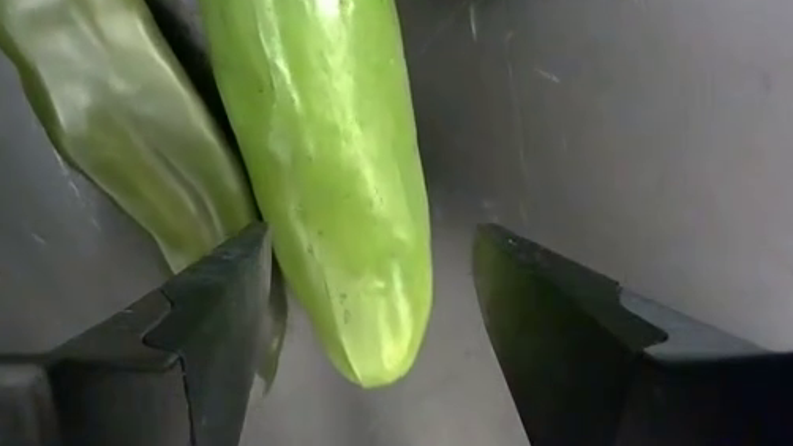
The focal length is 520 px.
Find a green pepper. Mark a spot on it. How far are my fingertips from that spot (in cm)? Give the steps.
Where the fingertips would meet: pixel (386, 250), depth ~ 10.9 cm
Green pepper: pixel (103, 119), depth ~ 12.4 cm
Forward = object depth - fingertip depth = 12.4 - 10.9 = 1.5 cm
Right of the fingertips ~ -6.6 cm
Down from the fingertips ~ -2.9 cm
Total distance = sqrt(forward**2 + right**2 + down**2) = sqrt(1.5**2 + (-6.6)**2 + (-2.9)**2) = 7.4 cm
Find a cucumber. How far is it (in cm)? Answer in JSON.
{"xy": [305, 119], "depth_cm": 12.4}
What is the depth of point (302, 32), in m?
0.120
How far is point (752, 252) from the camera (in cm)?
18.9
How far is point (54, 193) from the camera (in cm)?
15.9
